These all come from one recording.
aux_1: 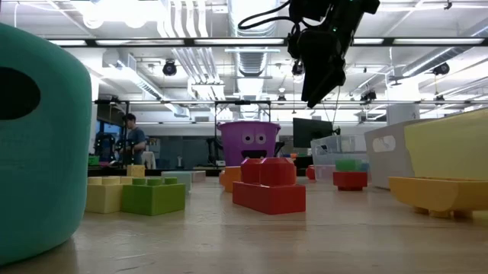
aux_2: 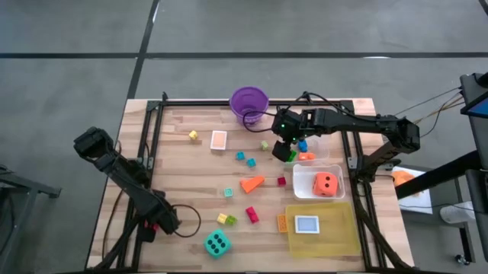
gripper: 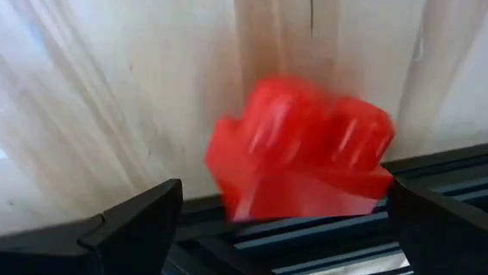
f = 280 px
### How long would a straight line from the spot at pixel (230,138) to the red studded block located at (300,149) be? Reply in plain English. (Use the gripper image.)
Close to 1.0 in.

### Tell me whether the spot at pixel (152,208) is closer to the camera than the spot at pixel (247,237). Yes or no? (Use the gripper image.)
yes

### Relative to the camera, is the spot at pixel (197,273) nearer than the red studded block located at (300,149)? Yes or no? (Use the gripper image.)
no

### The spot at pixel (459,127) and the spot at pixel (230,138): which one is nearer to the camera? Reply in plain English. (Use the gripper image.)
The spot at pixel (230,138), I think.

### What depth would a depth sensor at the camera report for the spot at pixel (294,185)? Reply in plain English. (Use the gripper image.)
About 3.6 in from the camera.

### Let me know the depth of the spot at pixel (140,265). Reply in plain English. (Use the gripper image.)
Depth: 3.1 in.

